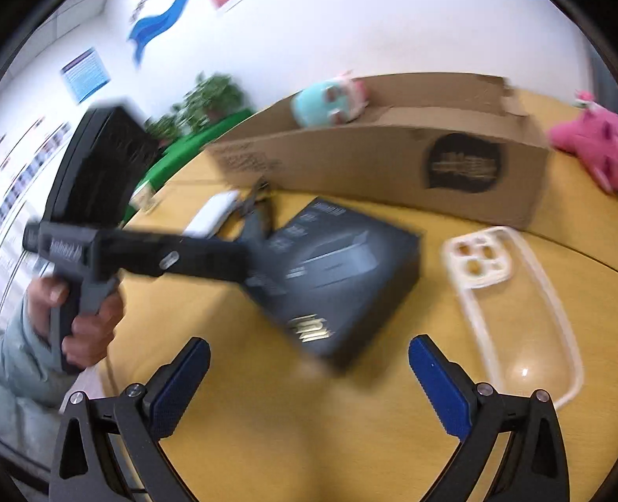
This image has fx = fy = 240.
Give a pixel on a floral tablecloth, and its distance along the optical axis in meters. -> I don't see the floral tablecloth anywhere in the frame.
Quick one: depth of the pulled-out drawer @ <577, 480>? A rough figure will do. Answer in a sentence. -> No pulled-out drawer in view, so I can't say.
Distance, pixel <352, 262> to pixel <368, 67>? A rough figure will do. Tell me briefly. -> Around 0.88 m.
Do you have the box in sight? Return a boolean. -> True
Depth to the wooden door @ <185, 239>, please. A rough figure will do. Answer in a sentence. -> There isn't a wooden door in this view.
